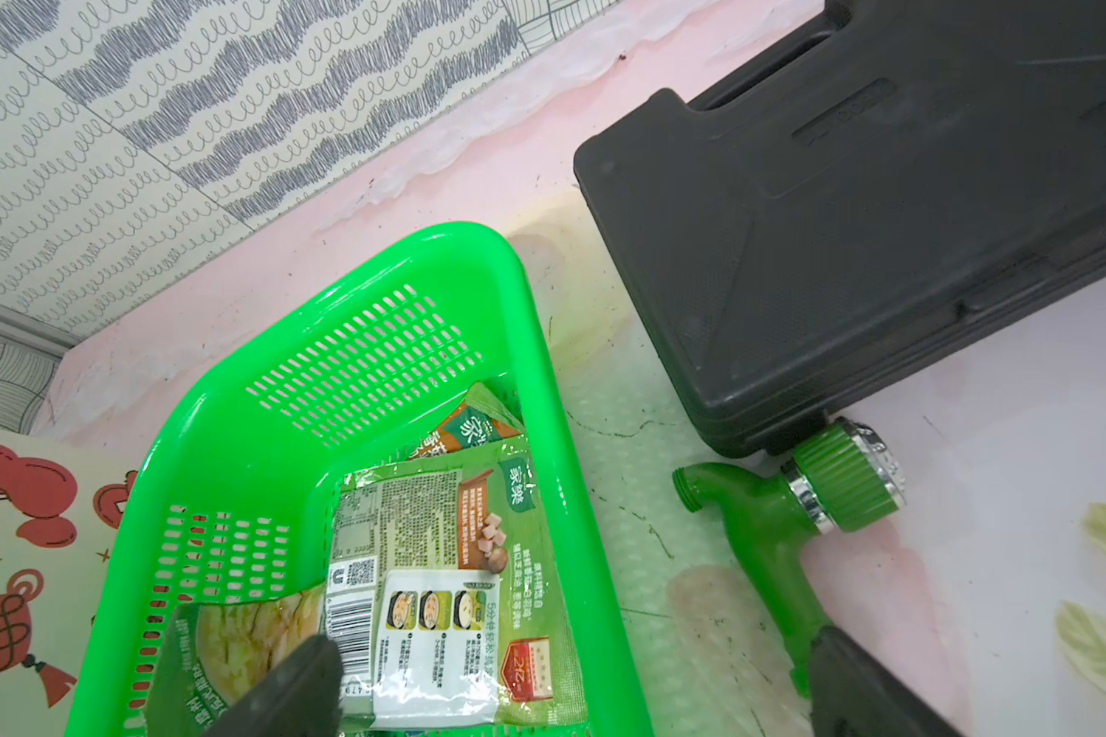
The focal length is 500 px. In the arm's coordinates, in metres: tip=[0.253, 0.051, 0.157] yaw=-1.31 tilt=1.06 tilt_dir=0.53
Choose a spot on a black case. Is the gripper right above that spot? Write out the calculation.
Black case: at (1014, 123)
Spot straight below the gripper: (716, 676)
Offset right in the picture: about 0.146 m
Offset up in the picture: about 0.166 m
Picture right, in the arm's axes = (cos(yaw), sin(yaw)) = (cos(-1.31), sin(-1.31)) = (0.258, -0.966)
Picture up, in the arm's axes = (-sin(yaw), cos(yaw)) = (0.966, 0.258)
Move = offset right * picture right + offset up * picture up = 0.146 * (0.258, -0.966) + 0.166 * (0.966, 0.258) = (0.198, -0.098) m
Target = tip + move = (0.253, 0.051) + (0.198, -0.098) = (0.451, -0.047) m
Length of the move = sqrt(0.198^2 + (-0.098)^2) = 0.221 m
Lined up (within 0.02 m)? 0.221 >= 0.02, so no
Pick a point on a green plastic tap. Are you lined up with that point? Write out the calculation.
Green plastic tap: at (836, 486)
Spot straight below the gripper: (716, 676)
Offset right in the picture: about 0.060 m
Offset up in the picture: about 0.058 m
Picture right, in the arm's axes = (cos(yaw), sin(yaw)) = (cos(-1.31), sin(-1.31)) = (0.258, -0.966)
Picture up, in the arm's axes = (-sin(yaw), cos(yaw)) = (0.966, 0.258)
Move = offset right * picture right + offset up * picture up = 0.060 * (0.258, -0.966) + 0.058 * (0.966, 0.258) = (0.072, -0.043) m
Target = tip + move = (0.253, 0.051) + (0.072, -0.043) = (0.325, 0.008) m
Length of the move = sqrt(0.072^2 + (-0.043)^2) = 0.084 m
Lined up (within 0.02 m)? 0.084 >= 0.02, so no
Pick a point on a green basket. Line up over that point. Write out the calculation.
Green basket: at (354, 375)
Spot straight below the gripper: (716, 676)
Offset right in the picture: about -0.193 m
Offset up in the picture: about 0.152 m
Picture right, in the arm's axes = (cos(yaw), sin(yaw)) = (cos(-1.31), sin(-1.31)) = (0.258, -0.966)
Picture up, in the arm's axes = (-sin(yaw), cos(yaw)) = (0.966, 0.258)
Move = offset right * picture right + offset up * picture up = -0.193 * (0.258, -0.966) + 0.152 * (0.966, 0.258) = (0.097, 0.226) m
Target = tip + move = (0.253, 0.051) + (0.097, 0.226) = (0.350, 0.277) m
Length of the move = sqrt(0.097^2 + 0.226^2) = 0.246 m
Lined up to begin with (within 0.02 m)? 0.246 >= 0.02, so no
